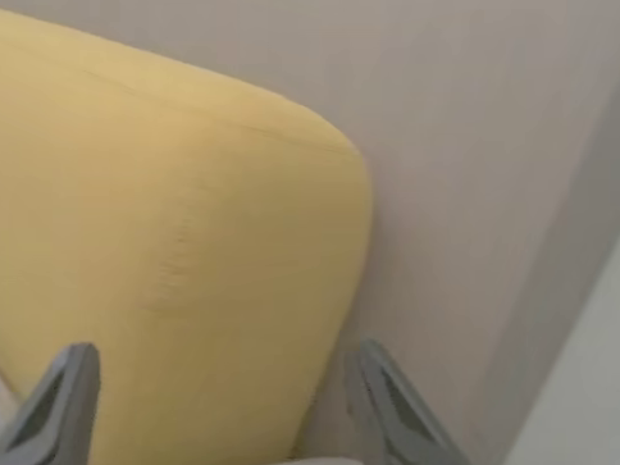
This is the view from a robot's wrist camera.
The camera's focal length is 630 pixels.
- more distant of the yellow backrest at (87, 201) / the point at (258, 443): the point at (258, 443)
- the point at (381, 291) distance from lens: 75.1 cm
- nearest to cam (the point at (205, 269)|the point at (438, 220)): the point at (205, 269)
- camera depth of the point at (238, 333): 59.1 cm
- camera distance the point at (515, 252) minus the point at (215, 291): 10.9 cm
